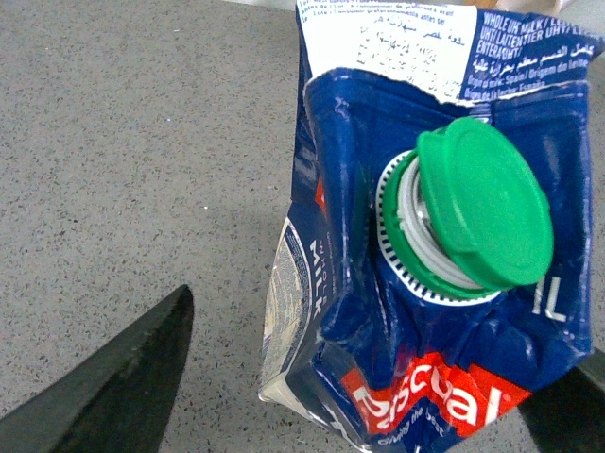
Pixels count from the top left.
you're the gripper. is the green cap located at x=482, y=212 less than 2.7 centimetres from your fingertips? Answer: no
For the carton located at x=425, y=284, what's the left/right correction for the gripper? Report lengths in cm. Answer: right 1.1 centimetres
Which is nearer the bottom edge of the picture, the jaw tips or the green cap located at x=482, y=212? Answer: the jaw tips
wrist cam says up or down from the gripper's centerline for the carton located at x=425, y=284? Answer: up
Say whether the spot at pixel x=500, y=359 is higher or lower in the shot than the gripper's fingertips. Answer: lower
